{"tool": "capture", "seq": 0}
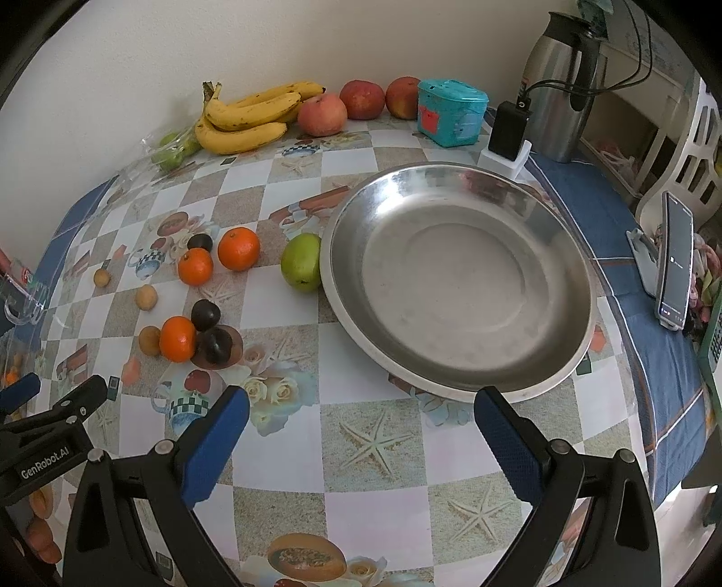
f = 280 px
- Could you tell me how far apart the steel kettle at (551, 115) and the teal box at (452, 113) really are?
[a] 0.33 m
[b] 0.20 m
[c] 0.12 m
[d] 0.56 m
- b
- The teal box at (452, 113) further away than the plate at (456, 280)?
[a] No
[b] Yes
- b
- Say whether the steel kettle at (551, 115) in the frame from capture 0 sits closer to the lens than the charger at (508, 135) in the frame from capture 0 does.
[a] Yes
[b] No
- b
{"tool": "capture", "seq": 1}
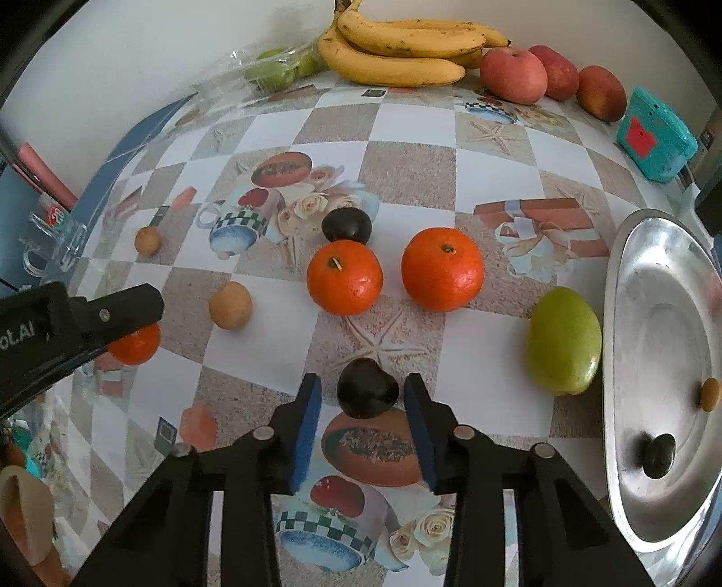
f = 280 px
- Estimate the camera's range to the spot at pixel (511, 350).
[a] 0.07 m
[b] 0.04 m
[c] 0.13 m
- c
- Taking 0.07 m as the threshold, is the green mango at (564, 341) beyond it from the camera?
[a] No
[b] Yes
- b
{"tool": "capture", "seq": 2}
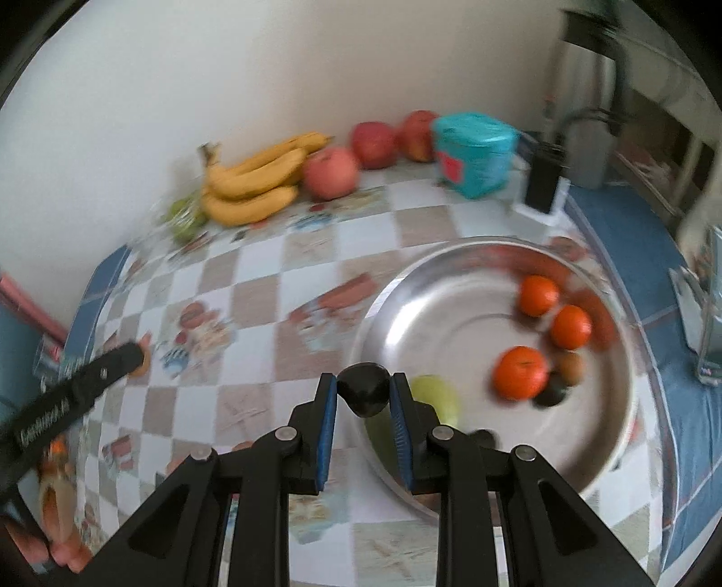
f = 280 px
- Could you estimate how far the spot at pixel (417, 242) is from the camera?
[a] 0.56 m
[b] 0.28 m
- b
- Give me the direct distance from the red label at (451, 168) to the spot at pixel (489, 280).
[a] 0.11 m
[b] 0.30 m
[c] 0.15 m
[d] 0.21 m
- c
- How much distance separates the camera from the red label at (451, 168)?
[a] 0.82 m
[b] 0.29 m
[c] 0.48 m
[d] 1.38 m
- b
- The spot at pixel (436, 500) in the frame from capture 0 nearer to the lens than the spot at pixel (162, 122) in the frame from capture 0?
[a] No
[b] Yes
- b
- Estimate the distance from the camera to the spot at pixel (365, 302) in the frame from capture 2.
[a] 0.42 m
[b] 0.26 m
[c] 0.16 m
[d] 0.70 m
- b
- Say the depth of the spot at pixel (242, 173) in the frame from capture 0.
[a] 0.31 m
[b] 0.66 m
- a
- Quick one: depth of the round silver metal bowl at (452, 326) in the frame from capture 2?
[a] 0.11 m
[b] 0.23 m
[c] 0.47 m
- b
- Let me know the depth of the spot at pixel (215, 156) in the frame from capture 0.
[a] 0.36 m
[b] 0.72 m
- a
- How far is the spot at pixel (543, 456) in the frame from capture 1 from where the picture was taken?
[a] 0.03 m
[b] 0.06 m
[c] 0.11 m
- b
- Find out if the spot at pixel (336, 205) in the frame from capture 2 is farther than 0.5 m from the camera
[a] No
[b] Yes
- a
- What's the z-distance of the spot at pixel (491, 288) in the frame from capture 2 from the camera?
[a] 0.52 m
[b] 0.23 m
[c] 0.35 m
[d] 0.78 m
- b
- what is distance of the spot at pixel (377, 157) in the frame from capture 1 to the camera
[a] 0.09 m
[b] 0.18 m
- b
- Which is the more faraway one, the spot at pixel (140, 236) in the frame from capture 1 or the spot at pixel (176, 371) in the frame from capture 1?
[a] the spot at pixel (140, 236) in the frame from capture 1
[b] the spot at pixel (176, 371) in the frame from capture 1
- a
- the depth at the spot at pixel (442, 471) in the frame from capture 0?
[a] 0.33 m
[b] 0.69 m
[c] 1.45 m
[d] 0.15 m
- d
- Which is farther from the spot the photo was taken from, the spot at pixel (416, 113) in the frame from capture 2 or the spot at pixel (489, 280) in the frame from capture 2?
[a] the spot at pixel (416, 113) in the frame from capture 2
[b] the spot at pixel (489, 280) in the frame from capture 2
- a
